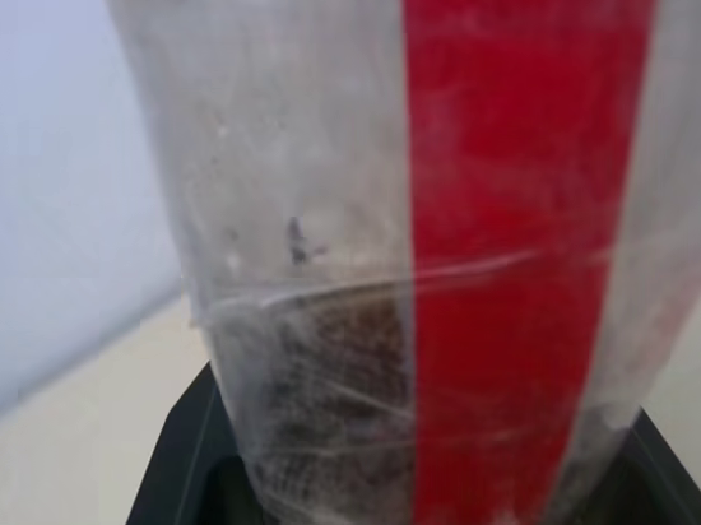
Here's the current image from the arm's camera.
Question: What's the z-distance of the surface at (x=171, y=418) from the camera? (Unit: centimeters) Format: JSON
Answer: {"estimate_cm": 7}

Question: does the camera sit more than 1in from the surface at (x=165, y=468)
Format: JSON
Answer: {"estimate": true}

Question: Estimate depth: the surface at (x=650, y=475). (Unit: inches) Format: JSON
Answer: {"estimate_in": 3}

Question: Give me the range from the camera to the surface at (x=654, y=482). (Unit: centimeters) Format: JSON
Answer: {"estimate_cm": 7}

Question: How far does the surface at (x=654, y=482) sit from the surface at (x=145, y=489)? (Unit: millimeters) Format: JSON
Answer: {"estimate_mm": 66}

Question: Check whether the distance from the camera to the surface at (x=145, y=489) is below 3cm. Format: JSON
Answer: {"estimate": false}

